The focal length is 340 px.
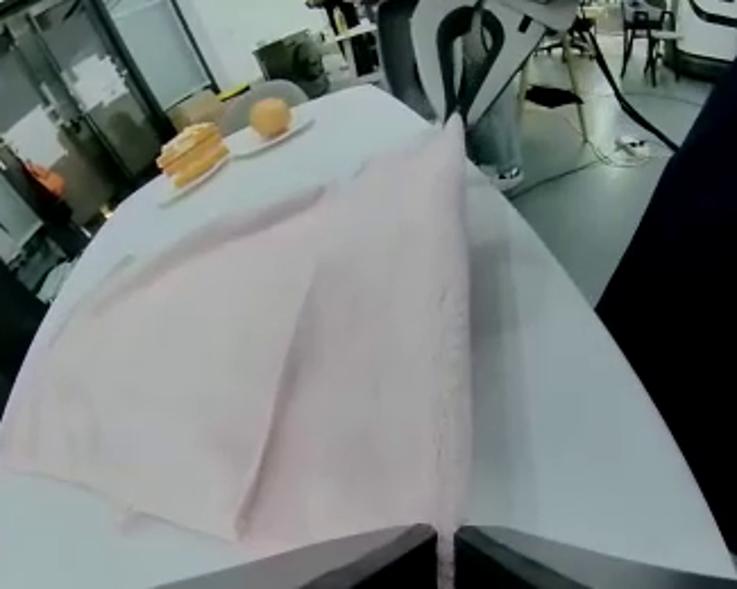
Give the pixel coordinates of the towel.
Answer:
(289, 343)

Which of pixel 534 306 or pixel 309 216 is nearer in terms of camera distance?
pixel 534 306

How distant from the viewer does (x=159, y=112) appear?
3.626 meters

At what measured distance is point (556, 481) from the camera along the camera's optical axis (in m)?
0.120

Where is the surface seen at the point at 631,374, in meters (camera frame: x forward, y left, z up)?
(0.138, -0.134, -0.038)

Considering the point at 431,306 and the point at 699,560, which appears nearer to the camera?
the point at 699,560

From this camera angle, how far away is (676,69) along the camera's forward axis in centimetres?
229.8

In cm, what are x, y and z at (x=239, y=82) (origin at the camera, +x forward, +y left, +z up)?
(418.6, 172.1, 272.9)

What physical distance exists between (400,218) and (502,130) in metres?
1.446

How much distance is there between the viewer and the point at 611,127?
5.791 feet

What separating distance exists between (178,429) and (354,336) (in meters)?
0.134

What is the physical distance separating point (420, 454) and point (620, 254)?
4.486 feet

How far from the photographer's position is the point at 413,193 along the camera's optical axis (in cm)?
28.7

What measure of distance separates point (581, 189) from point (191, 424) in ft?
5.771

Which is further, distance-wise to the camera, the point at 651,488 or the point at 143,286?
the point at 143,286

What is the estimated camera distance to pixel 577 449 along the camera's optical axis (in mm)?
125

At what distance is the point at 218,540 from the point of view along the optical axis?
0.154m

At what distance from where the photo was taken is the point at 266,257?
0.987 feet
